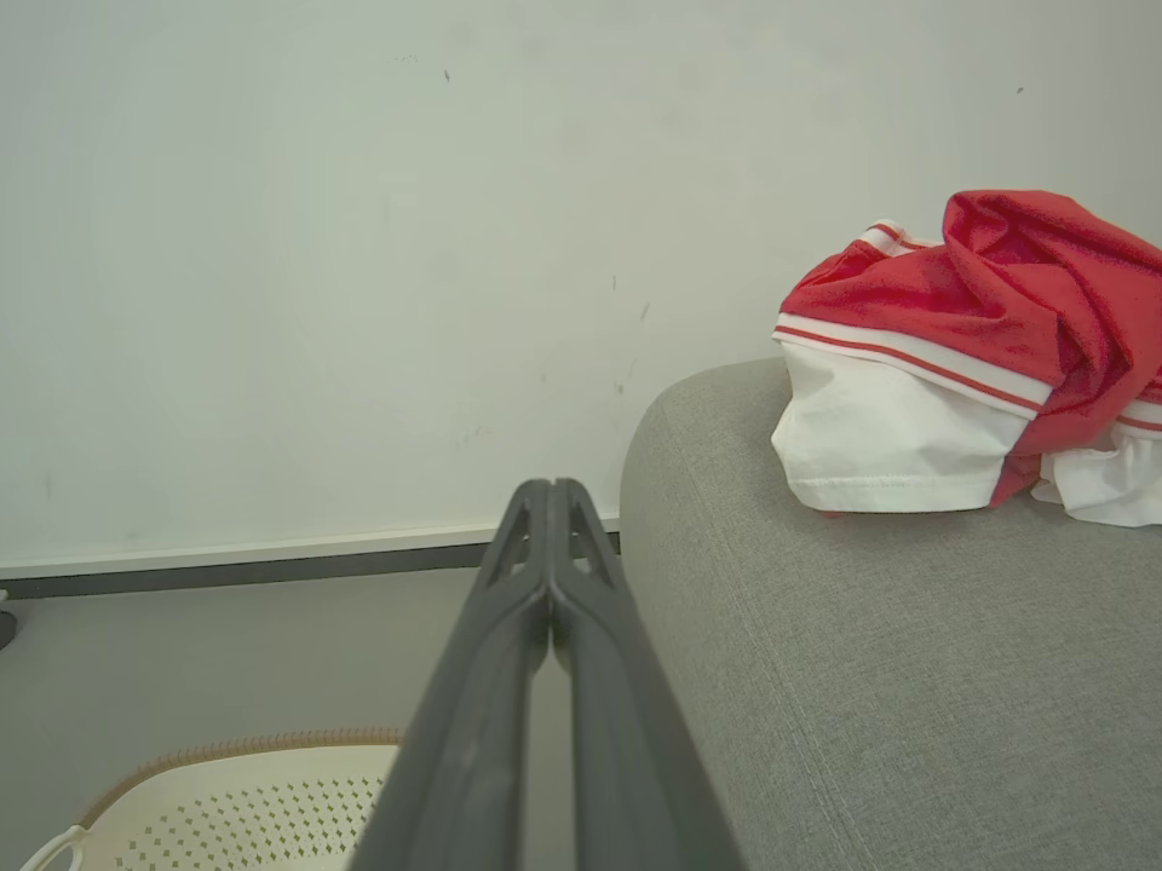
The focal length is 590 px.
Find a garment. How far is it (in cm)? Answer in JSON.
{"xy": [1005, 352], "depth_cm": 25.9}
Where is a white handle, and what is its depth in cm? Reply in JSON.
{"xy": [69, 838], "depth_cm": 39.6}
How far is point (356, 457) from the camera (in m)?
0.743
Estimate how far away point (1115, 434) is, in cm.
26.9
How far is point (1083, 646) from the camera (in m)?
0.239
